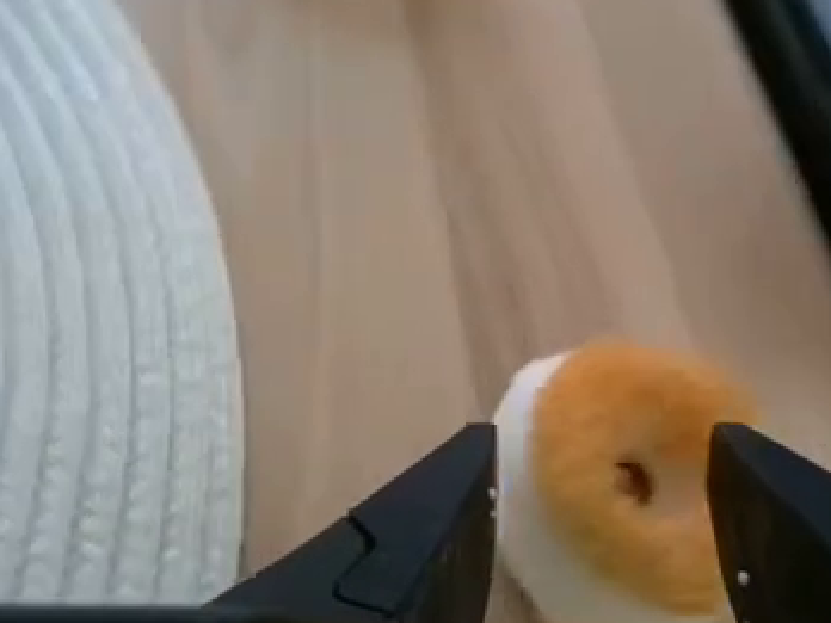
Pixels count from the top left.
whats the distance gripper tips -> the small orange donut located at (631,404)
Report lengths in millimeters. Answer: about 13 millimetres
